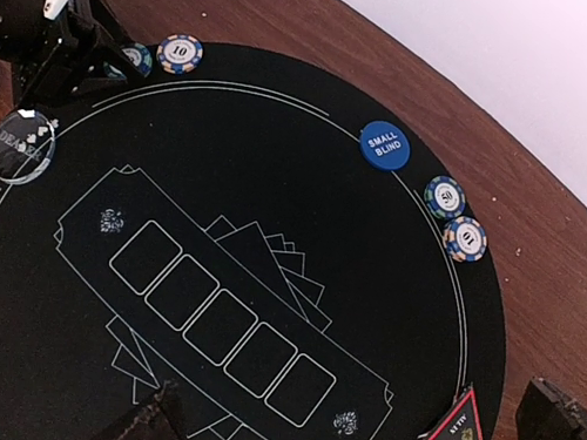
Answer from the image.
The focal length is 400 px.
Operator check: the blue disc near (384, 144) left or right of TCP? right
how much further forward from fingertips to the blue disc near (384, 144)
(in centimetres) 27.8 cm
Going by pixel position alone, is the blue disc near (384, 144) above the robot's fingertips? yes
